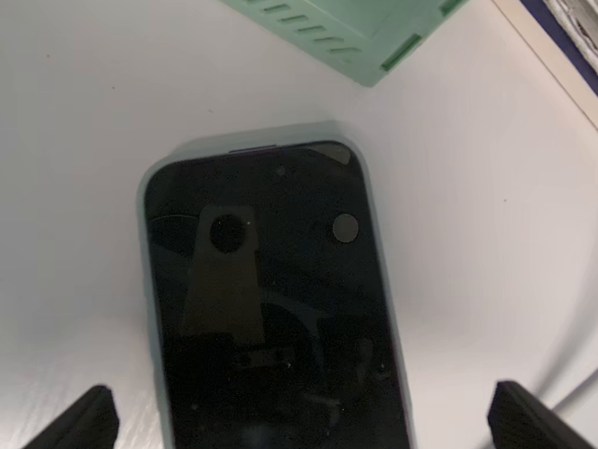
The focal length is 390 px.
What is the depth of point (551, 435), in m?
0.071
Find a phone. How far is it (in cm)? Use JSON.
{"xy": [283, 381], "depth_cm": 12.0}
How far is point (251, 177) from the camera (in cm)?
12.6
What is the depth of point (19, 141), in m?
0.120
